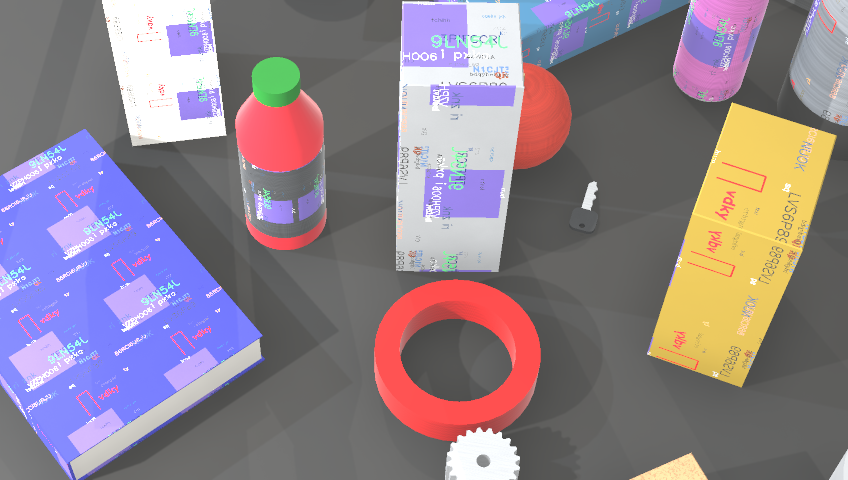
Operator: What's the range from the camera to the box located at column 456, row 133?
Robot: Its depth is about 90.4 cm.
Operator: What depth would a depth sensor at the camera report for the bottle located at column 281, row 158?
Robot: Estimated at 95.1 cm.
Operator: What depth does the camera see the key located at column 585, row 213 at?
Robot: Looks like 106.2 cm.
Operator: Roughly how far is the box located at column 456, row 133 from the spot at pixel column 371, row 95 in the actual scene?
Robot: approx 22.8 cm
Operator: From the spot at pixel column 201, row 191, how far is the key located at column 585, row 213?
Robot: About 27.5 cm apart.
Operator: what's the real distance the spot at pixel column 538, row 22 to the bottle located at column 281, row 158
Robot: Just about 25.3 cm.
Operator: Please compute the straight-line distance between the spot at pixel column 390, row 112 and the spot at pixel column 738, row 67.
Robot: My estimate is 25.9 cm.
